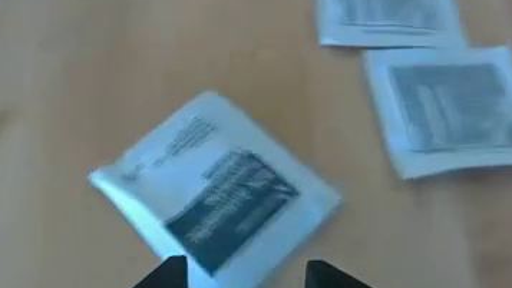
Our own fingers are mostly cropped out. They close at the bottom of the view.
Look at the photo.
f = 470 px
how much further does the gripper need to advance to be level with the white packet near (224,202)
Roughly is fine. Answer in a sentence.
Answer: For the fingertips to be even with the white packet near (224,202), the arm must advance 0.03 metres.
